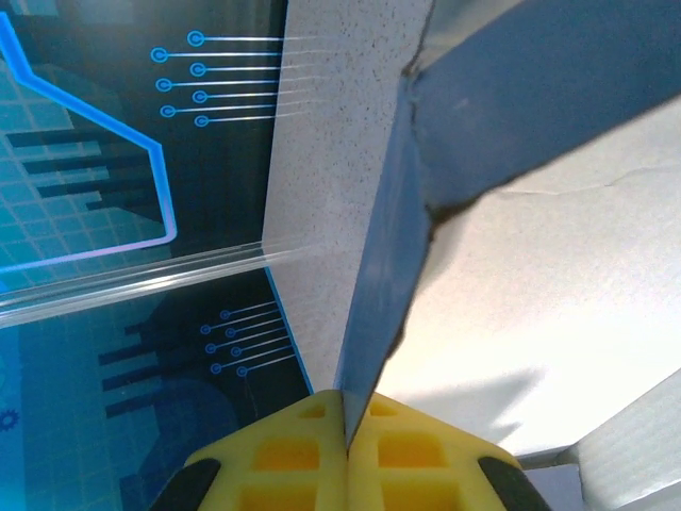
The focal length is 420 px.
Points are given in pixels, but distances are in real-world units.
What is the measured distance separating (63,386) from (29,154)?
35.9 centimetres

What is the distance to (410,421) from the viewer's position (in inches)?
2.94

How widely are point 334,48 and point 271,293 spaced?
1.746ft

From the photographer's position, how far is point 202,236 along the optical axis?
0.734 m

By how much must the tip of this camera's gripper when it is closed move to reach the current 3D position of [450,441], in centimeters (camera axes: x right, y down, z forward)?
(1.6, -0.5, -2.5)

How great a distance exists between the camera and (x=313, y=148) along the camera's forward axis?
17.07 inches

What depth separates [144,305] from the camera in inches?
28.77

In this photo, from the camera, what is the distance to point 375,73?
295 mm

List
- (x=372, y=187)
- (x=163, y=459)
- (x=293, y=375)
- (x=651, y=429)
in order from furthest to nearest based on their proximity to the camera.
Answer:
(x=293, y=375) > (x=163, y=459) > (x=372, y=187) > (x=651, y=429)

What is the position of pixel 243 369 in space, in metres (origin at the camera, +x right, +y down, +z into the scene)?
(-0.169, 0.188, 0.711)

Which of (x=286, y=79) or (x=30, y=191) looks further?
(x=30, y=191)

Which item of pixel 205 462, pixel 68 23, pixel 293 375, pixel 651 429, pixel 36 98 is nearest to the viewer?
pixel 205 462

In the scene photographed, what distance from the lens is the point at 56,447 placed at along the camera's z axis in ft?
1.951

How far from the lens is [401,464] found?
7.3cm

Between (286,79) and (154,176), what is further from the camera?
(154,176)

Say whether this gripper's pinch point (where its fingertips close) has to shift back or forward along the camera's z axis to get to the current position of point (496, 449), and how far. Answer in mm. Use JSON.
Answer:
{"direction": "back", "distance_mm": 27}

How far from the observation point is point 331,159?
1.300 ft

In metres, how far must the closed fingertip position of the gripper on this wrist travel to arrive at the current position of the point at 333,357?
0.435

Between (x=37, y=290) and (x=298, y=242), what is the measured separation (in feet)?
1.518

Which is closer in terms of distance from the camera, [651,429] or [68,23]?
[651,429]

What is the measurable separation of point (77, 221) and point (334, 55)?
46.8 cm

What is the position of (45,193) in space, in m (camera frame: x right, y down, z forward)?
(-0.386, -0.087, 0.536)

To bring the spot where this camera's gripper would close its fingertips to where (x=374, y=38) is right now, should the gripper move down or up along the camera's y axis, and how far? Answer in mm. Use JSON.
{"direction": "up", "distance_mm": 187}

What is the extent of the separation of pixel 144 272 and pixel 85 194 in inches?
8.00

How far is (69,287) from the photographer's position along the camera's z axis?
691 mm

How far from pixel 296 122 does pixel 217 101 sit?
125 mm

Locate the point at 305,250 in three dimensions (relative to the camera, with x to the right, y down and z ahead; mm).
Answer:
(-46, -12, 532)
